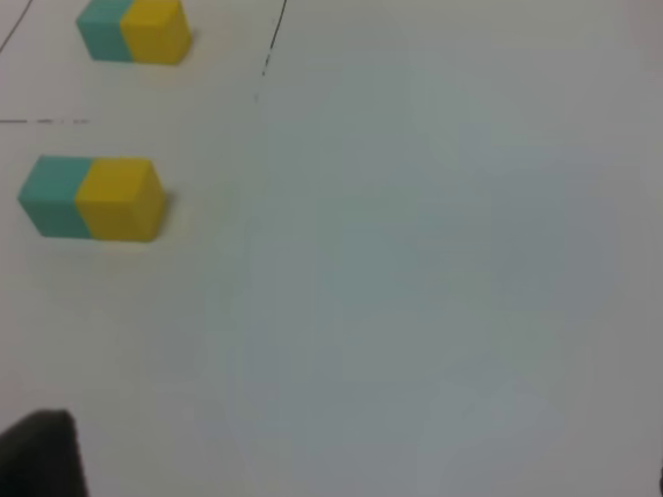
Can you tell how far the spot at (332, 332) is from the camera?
roughly 0.413 metres
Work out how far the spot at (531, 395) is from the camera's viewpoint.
roughly 0.378 metres
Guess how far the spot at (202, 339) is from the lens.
roughly 0.417 metres
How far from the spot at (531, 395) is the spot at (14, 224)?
roughly 0.353 metres
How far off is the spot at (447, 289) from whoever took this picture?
roughly 0.426 metres
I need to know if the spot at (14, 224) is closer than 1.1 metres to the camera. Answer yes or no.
yes
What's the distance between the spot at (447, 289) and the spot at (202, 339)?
roughly 0.149 metres
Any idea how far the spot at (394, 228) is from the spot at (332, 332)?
roughly 0.088 metres
